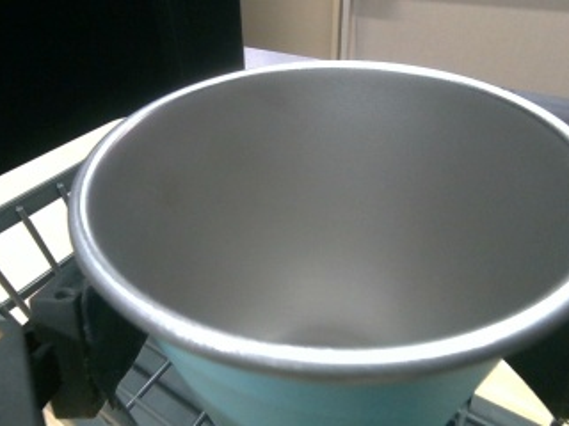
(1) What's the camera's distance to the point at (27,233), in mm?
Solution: 302 mm
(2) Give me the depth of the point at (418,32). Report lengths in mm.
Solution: 1348 mm
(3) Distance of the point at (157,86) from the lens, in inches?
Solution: 43.0 in
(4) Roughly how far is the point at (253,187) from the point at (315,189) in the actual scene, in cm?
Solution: 1.8 cm
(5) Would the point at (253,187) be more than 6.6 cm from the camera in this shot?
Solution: Yes
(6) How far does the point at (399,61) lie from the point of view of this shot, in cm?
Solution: 143.1 cm
